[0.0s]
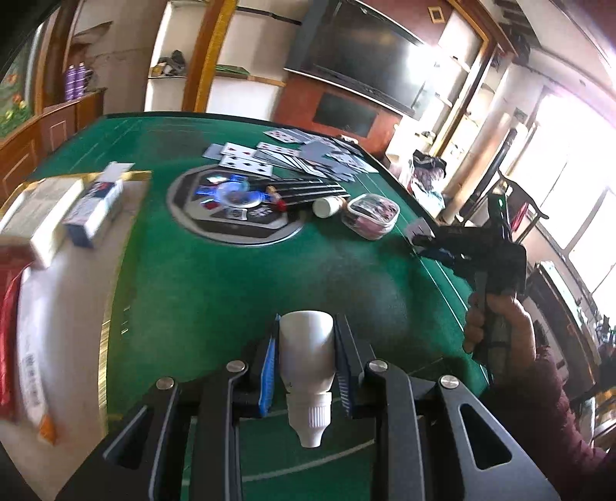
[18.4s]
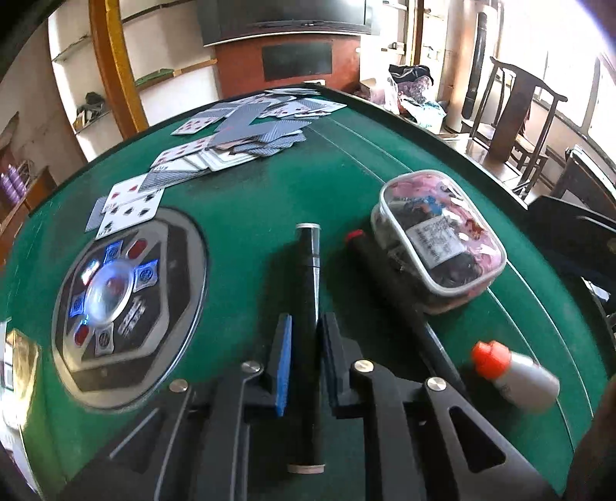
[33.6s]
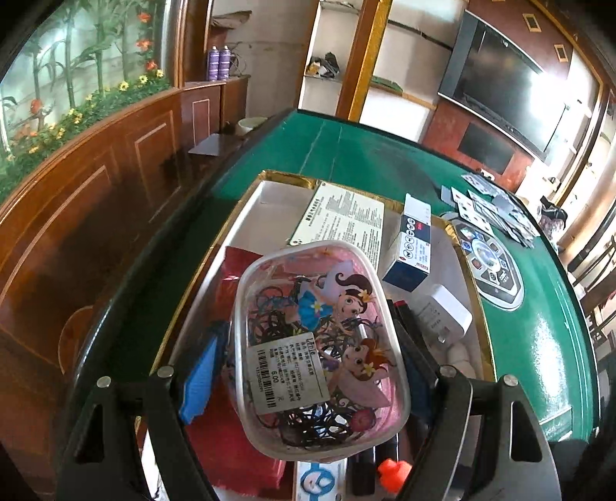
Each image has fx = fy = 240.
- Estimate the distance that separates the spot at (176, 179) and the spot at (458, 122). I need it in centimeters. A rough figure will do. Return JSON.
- {"result_cm": 186}
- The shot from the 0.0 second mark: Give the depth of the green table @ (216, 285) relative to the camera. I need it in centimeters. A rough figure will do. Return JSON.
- {"result_cm": 20}
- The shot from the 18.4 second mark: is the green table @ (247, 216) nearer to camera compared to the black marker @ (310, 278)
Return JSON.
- {"result": false}
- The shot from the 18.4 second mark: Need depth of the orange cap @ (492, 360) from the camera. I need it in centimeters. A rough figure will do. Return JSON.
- {"result_cm": 9}
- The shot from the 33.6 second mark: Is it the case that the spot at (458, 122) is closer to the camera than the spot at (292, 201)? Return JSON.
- {"result": false}
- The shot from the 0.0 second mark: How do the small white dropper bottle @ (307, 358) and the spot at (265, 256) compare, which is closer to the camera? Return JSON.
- {"result": "small white dropper bottle @ (307, 358)"}
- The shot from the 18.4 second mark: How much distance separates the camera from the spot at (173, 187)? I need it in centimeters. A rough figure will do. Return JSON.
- {"result_cm": 22}
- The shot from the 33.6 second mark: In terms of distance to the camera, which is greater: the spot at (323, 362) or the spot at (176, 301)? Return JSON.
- {"result": "spot at (176, 301)"}
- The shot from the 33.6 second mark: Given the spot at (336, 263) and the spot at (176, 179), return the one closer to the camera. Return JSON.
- {"result": "spot at (336, 263)"}
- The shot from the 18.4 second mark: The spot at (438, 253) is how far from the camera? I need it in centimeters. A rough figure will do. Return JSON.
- {"result_cm": 12}
